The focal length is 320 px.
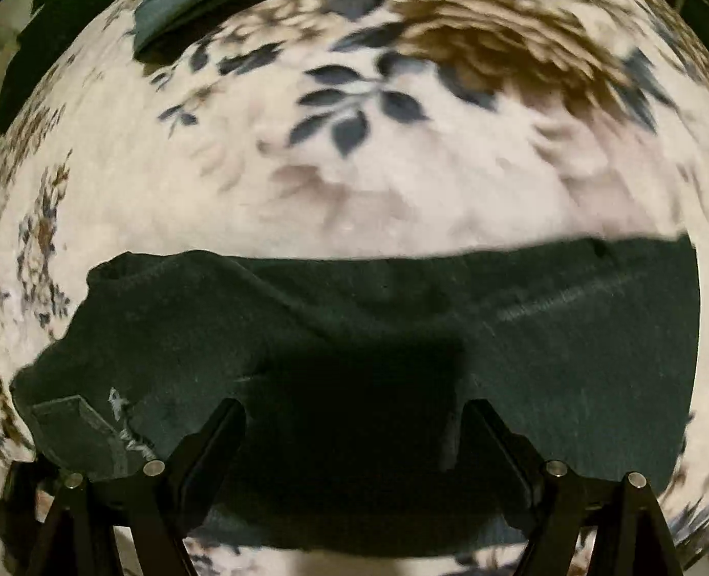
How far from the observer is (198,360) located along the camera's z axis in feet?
0.523

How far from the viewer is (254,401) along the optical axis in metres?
0.151

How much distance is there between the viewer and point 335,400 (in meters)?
0.146

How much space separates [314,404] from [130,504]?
10.9 cm

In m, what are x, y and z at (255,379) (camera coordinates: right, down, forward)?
(-0.052, 0.047, 0.153)

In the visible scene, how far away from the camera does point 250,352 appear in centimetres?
15.6

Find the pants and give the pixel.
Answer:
(408, 328)

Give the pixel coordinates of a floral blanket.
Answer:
(357, 185)

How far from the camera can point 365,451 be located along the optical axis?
0.139m

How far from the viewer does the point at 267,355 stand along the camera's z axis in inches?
6.08

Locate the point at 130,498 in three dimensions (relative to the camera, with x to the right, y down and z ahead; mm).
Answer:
(-52, 47, 45)

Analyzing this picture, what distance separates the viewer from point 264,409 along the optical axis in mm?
150

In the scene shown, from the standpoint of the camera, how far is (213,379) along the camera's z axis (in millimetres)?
156
